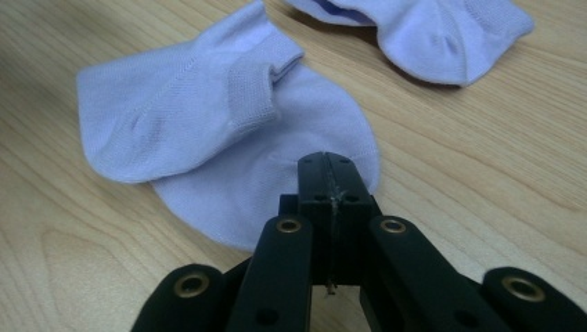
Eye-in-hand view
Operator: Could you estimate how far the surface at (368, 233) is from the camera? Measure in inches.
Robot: About 3in
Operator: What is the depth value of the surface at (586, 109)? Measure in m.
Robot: About 0.14m
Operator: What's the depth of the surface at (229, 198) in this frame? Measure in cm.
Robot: About 9cm
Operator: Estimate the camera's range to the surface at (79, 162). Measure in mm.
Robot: About 120mm
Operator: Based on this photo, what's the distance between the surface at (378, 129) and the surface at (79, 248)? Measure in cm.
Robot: About 12cm
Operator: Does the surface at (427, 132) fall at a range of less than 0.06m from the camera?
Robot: No
